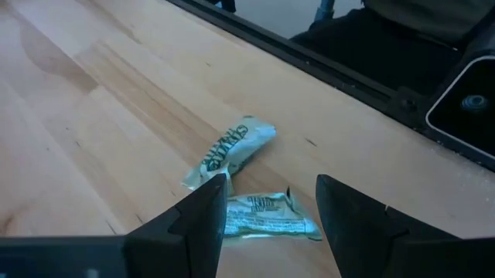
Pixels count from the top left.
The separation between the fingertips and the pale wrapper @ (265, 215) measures 14 mm.
